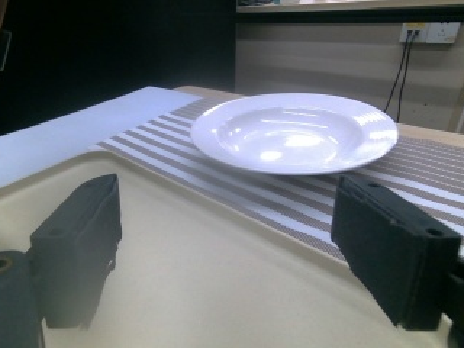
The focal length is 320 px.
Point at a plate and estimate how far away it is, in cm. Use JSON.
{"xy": [284, 134], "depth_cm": 38.1}
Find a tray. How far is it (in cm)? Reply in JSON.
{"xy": [218, 284], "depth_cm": 20.6}
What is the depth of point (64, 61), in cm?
97.2
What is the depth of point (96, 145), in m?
0.43
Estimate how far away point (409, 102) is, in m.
1.28
